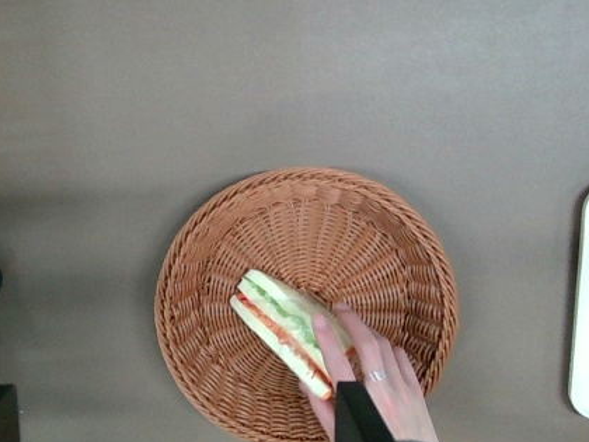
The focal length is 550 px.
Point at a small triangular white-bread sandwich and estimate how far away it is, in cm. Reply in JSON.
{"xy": [281, 326], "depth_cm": 50.3}
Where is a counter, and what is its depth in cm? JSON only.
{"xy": [215, 48], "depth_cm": 53.6}
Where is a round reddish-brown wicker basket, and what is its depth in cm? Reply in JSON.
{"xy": [215, 286], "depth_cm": 57.3}
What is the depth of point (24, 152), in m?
0.565
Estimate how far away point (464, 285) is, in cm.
57.2
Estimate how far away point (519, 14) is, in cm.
51.7
